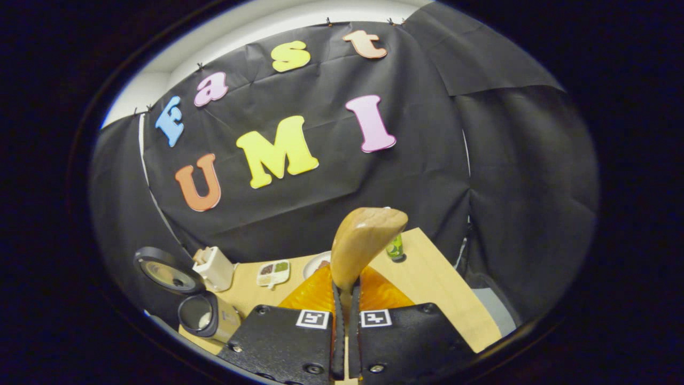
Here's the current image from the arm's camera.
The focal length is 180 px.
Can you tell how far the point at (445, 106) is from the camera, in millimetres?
about 637 mm
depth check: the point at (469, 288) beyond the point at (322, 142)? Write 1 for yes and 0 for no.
0
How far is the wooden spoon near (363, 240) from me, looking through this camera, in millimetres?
about 84 mm
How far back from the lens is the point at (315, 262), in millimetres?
about 632 mm
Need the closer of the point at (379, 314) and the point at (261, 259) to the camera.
the point at (379, 314)
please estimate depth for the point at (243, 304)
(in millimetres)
about 450 mm
